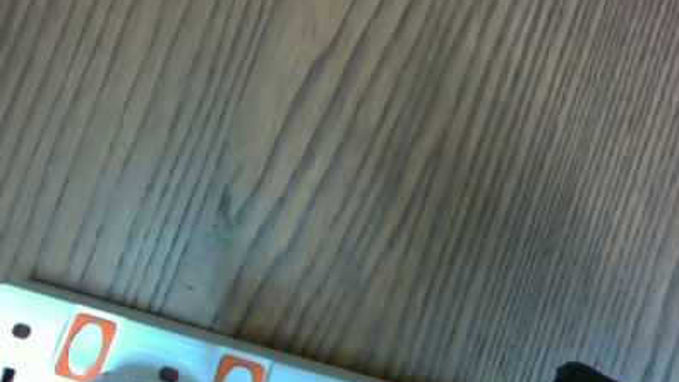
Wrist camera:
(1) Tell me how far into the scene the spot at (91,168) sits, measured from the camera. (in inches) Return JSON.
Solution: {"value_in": 8.4}
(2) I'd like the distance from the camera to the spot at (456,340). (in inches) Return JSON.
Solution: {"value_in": 8.4}
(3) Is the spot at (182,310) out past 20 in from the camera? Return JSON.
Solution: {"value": false}
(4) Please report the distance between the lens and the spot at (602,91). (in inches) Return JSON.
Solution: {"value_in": 8.8}
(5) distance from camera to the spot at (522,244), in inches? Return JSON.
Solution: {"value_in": 8.5}
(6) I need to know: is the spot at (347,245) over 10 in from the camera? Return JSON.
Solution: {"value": false}
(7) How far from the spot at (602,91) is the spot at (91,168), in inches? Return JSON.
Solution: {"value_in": 7.9}
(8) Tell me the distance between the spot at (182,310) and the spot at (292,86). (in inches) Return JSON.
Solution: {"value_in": 3.8}
